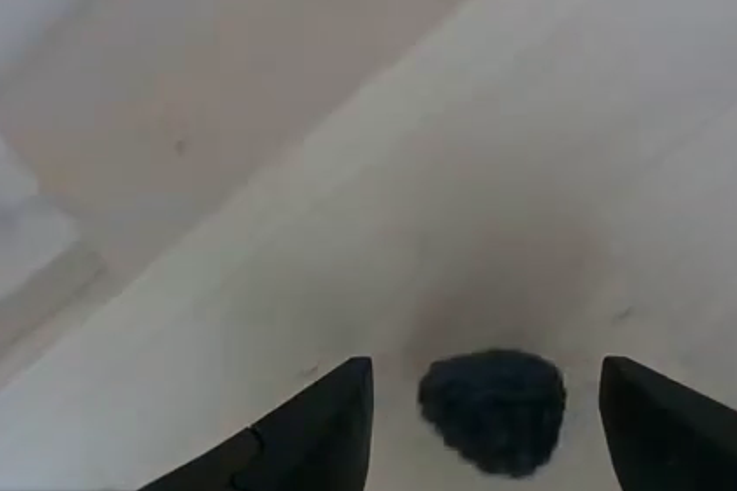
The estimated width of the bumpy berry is 30 millimetres.
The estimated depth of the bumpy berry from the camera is 111 millimetres.
